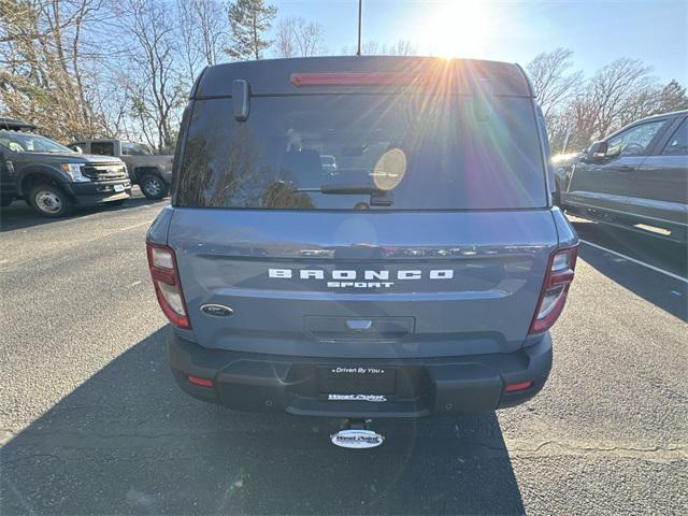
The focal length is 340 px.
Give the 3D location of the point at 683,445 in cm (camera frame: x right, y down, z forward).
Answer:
(204, 113, 202)

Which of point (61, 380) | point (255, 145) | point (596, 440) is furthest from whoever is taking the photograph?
point (61, 380)

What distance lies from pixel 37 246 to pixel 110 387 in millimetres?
5011

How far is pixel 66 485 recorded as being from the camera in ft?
5.71

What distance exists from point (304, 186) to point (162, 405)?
1.85 m

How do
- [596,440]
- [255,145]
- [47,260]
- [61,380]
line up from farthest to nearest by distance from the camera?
[47,260] → [61,380] → [596,440] → [255,145]

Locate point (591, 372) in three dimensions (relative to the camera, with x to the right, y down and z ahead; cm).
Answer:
(197, 91, 266)

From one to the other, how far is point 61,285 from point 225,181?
159 inches

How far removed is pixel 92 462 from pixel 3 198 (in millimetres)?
9419

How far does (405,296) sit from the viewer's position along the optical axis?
1.48 meters

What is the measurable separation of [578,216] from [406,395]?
6682 mm

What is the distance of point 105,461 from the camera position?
1.88 m

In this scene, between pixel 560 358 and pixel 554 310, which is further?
pixel 560 358

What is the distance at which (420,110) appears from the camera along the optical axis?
5.25ft

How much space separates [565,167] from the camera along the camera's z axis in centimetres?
714

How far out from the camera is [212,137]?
161 cm

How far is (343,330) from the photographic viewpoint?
1540mm

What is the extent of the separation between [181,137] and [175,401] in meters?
1.76

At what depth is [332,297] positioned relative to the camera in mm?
1486

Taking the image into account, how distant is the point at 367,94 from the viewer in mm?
1604

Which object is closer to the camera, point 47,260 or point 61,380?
point 61,380

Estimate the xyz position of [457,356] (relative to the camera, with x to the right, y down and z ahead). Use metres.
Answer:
(0.55, 0.47, 1.62)

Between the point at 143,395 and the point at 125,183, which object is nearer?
the point at 143,395
